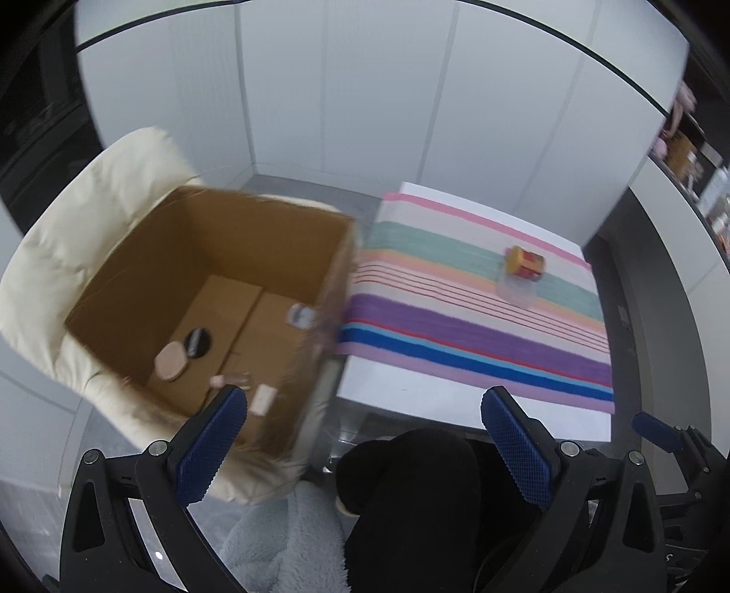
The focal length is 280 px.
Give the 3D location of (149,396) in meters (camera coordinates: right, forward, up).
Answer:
(-0.337, 0.333, -0.138)

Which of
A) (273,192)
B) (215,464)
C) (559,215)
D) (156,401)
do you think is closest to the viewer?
(215,464)

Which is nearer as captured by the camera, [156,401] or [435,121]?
[156,401]

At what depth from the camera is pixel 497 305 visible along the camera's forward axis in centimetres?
47.8

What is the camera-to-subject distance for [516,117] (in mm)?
753

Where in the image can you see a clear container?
[517, 290]

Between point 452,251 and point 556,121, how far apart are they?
31.95 inches

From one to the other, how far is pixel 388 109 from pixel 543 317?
3.140ft

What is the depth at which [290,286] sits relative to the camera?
1.521 feet

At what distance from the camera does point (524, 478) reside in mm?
68

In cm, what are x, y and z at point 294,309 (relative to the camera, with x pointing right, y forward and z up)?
(-11.7, 47.2, -0.2)

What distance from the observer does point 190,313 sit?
0.454 metres

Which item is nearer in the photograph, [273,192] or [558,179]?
[558,179]

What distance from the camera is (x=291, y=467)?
36.2cm

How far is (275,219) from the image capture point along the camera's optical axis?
0.348 meters

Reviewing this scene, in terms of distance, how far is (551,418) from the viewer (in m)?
0.371

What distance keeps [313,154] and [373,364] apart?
1174 millimetres

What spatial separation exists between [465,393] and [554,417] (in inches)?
7.15
